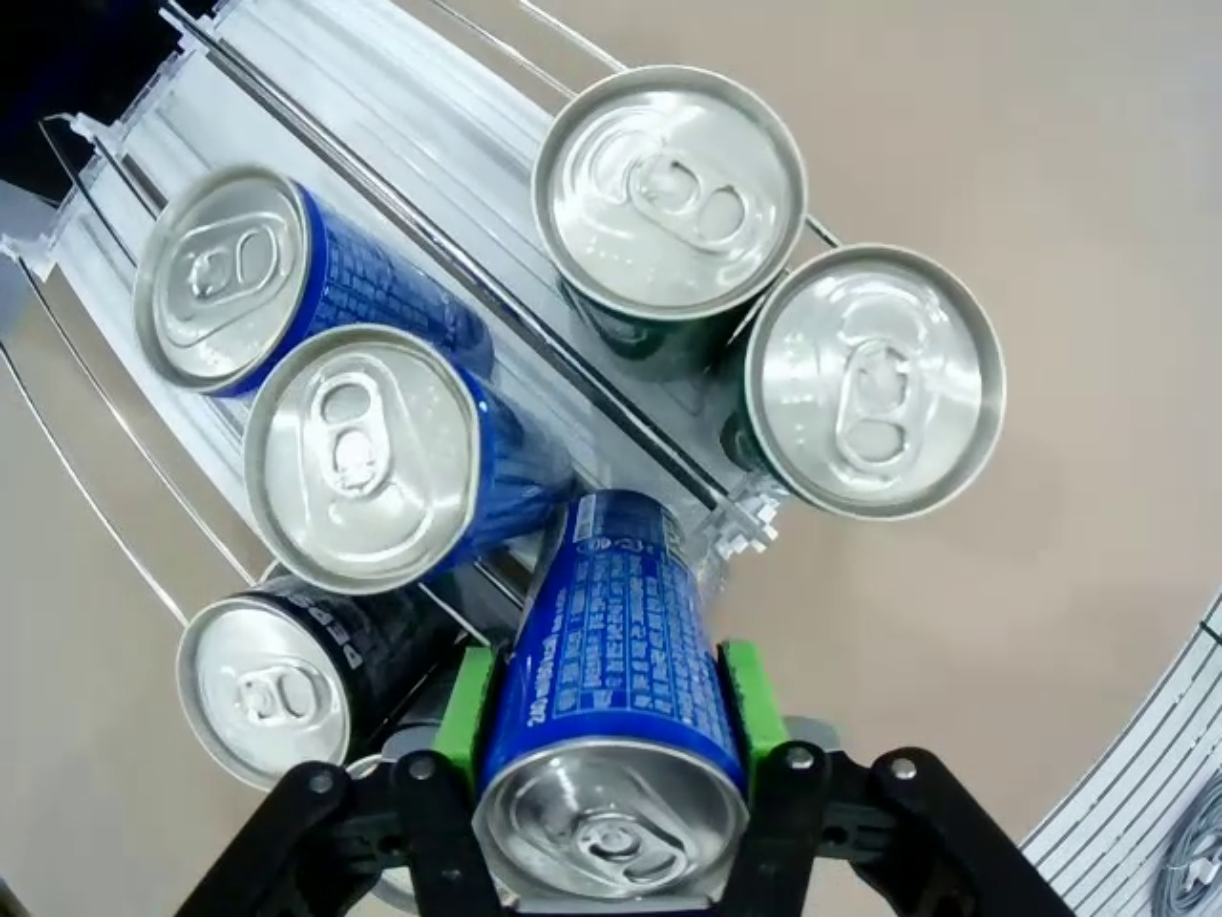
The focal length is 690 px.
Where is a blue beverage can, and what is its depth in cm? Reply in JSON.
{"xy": [392, 467], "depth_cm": 12.3}
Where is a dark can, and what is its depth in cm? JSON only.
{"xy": [294, 669], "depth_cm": 14.6}
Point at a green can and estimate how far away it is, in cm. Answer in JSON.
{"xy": [669, 186], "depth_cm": 12.3}
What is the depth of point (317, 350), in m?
0.121
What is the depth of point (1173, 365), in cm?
25.2
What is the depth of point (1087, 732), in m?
0.261
